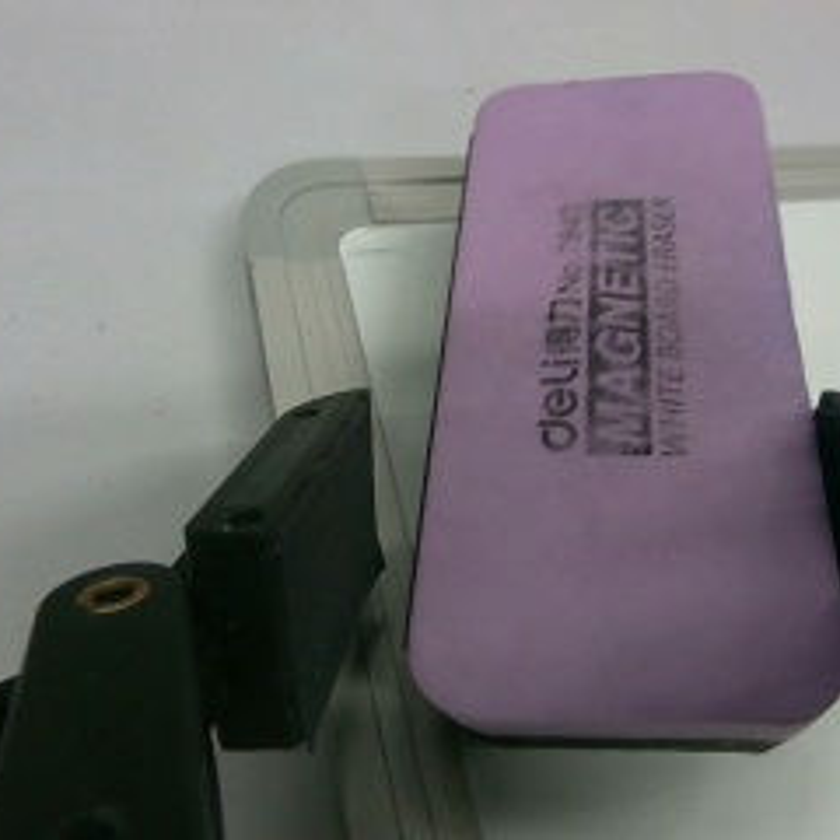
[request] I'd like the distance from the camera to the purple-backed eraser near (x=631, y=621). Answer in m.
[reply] The camera is 0.079 metres from the purple-backed eraser near (x=631, y=621).
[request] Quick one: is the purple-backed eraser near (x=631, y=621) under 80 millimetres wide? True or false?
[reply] True
